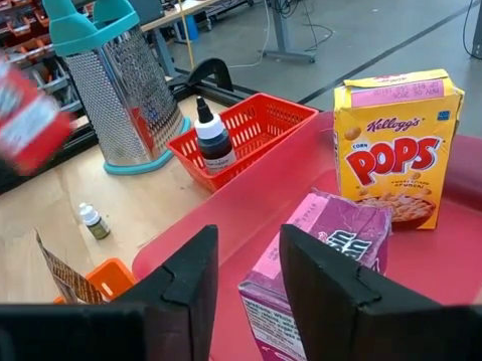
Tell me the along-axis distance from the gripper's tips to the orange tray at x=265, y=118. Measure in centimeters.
About 35.1 cm.

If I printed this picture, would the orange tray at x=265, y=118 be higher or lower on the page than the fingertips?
The orange tray at x=265, y=118 is higher in the picture.

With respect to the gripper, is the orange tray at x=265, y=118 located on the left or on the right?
I'd say right.

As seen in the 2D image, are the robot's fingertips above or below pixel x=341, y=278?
In the 2D image, the robot's fingertips are above pixel x=341, y=278.

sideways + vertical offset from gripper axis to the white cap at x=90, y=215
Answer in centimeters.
Move 15.2 cm left and 10.8 cm down.

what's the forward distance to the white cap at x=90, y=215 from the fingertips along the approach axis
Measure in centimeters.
The white cap at x=90, y=215: 23.0 cm.

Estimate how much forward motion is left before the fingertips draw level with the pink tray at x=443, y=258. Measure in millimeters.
122 mm in the pointing direction.

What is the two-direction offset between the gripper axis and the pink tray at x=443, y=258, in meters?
It's 0.168 m right and 0.091 m down.

